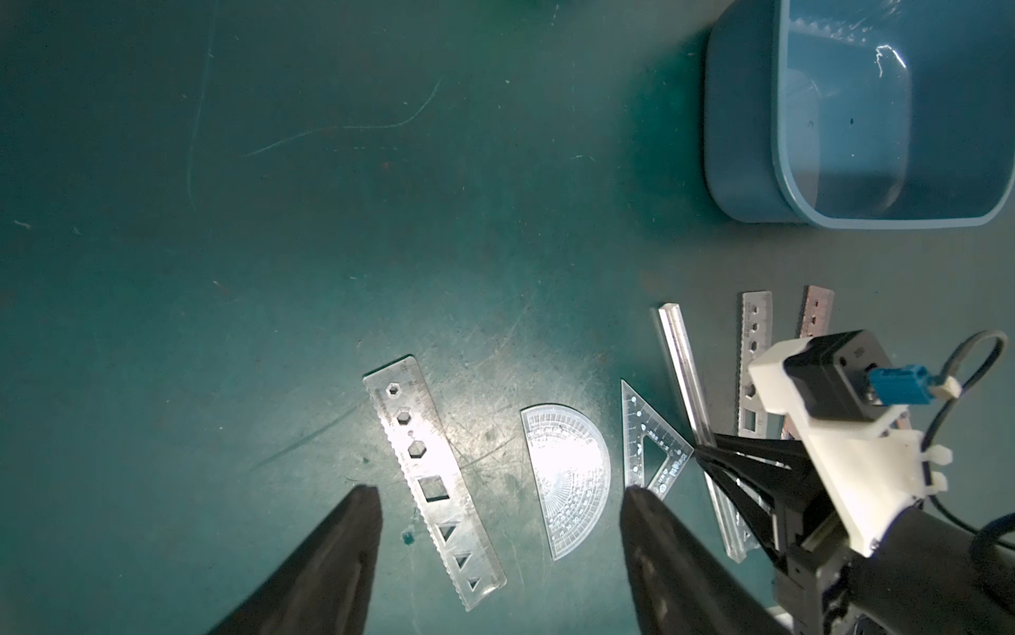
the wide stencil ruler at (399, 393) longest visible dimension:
6.3 in.
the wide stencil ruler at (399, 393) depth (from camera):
8.2 in.
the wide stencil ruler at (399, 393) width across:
1.2 in.
